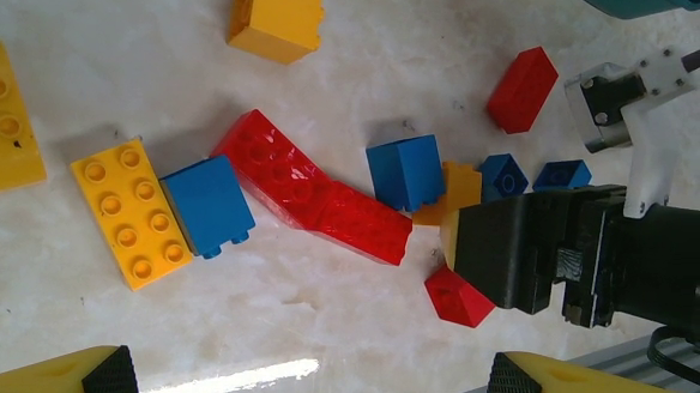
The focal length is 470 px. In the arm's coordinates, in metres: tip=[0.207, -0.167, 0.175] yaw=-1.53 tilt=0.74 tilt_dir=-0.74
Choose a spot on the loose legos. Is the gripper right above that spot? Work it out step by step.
Loose legos: at (317, 197)
Going straight down, the gripper lands at: (141, 286)
Gap right in the image ≈ 0.092 m
Gap up in the image ≈ 0.044 m
Image right, in the arm's axes = (cos(yaw), sin(yaw)) = (cos(-1.53), sin(-1.53)) = (0.041, -0.999)
Image up, in the arm's axes = (-sin(yaw), cos(yaw)) = (0.999, 0.041)
Move = gap right × image right + gap up × image up = 0.092 × (0.041, -0.999) + 0.044 × (0.999, 0.041) = (0.048, -0.090) m
New position = tip + move = (0.207, -0.167) + (0.048, -0.090) = (0.255, -0.257) m
Distance to move = √(0.048² + (-0.090)²) = 0.102 m
Lined up (within 0.02 m)? 0.102 ≥ 0.02, so no
